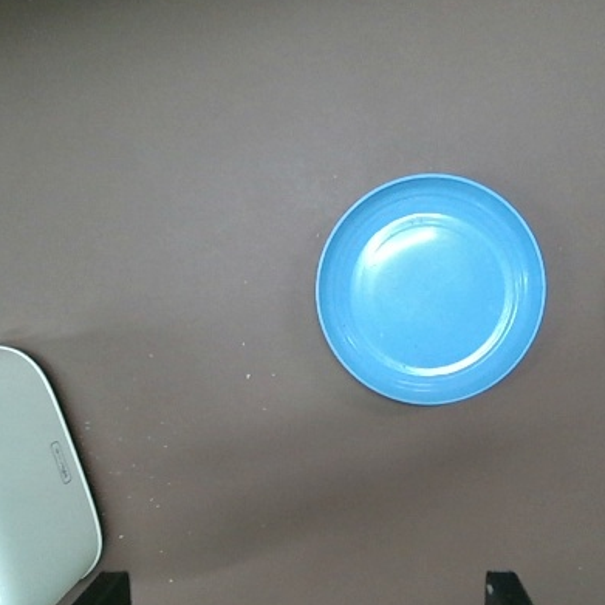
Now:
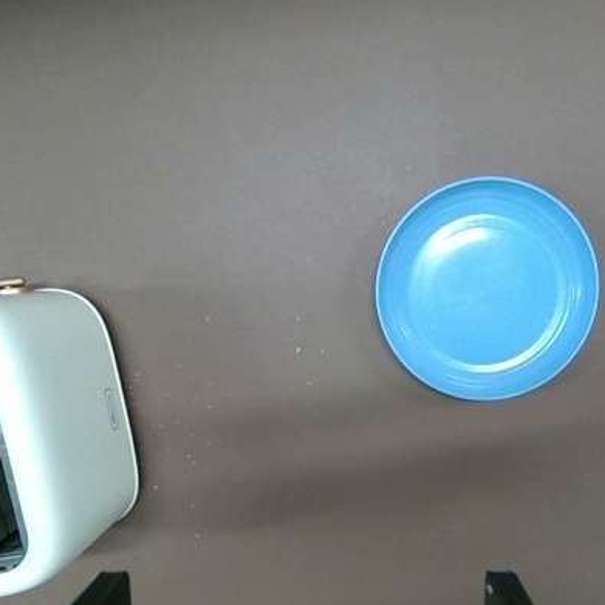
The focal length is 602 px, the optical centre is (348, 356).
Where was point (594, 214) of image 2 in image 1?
[531, 199]
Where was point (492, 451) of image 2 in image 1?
[461, 454]
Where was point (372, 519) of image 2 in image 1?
[348, 540]
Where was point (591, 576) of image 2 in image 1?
[581, 569]
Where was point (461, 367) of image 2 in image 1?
[417, 373]
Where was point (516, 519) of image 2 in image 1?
[495, 520]
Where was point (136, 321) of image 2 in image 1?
[79, 368]
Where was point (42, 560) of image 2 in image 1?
out of view
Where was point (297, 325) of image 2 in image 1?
[244, 351]
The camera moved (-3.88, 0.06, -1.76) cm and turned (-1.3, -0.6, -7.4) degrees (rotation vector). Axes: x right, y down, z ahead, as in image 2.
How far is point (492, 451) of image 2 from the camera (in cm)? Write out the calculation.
Match in image 1: (461, 454)
Lens distortion: small
Corrected for the turn = (461, 454) rotated by (1.3, 0.6, 7.4) degrees = (454, 454)
Shift in x = 454 - 492 = -38 px
Pixels from centre = 454 - 348 = 106 px
Depth = (focal length * move right - pixels from centre * move ahead) / shift = (602 * (-3.88) - 106 * (-1.76)) / (-38) = (-2335.76 - (-186.56)) / (-38) = -2149.2 / (-38) = 56.6 cm
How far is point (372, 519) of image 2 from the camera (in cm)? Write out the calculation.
Match in image 1: (348, 540)
Lens distortion: small
Corrected for the turn = (348, 540) rotated by (1.3, 0.6, 7.4) degrees = (332, 524)
Shift in x = 332 - 372 = -40 px
Pixels from centre = 332 - 348 = -16 px
Depth = (focal length * move right - pixels from centre * move ahead) / shift = (602 * (-3.88) - (-16) * (-1.76)) / (-40) = (-2335.76 - 28.16) / (-40) = -2363.92 / (-40) = 59.1 cm
